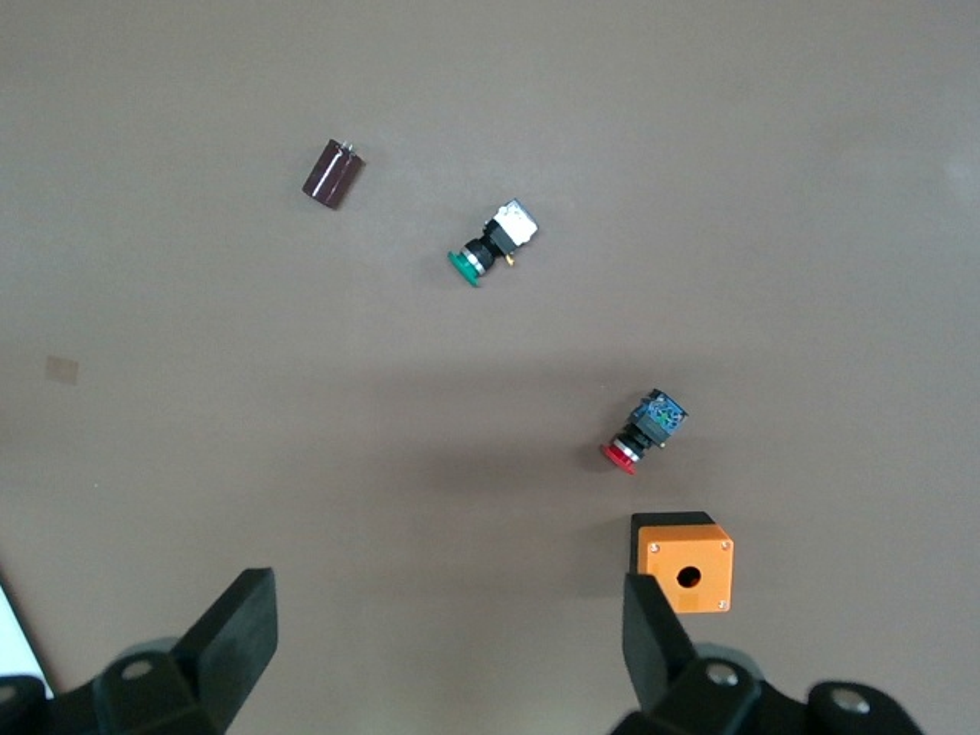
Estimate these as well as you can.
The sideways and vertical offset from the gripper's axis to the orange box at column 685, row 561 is 0.184 metres to the right and 0.152 metres down.
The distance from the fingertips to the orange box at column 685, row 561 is 0.419 metres.
